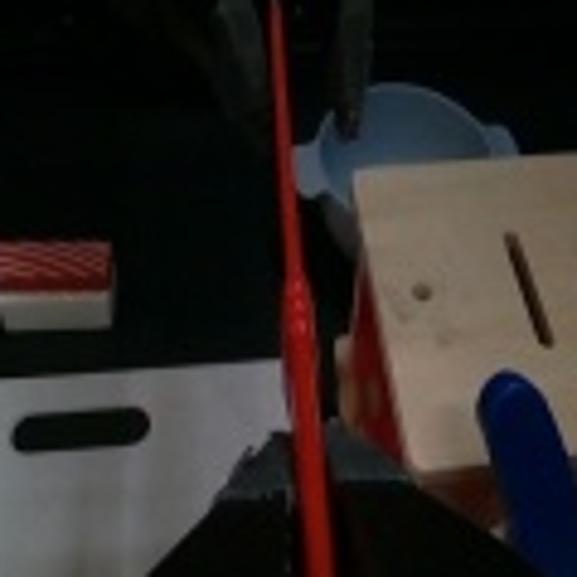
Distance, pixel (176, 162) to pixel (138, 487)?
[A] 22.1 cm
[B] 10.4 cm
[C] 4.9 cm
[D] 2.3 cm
A
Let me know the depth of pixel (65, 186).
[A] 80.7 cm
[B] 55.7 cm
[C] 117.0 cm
B
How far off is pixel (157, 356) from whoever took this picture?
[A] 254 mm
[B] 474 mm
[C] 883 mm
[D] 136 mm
B
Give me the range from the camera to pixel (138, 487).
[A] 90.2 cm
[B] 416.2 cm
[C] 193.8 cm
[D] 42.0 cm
D
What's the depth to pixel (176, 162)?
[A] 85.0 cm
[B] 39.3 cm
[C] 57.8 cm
C
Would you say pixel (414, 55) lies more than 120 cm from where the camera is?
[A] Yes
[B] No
B
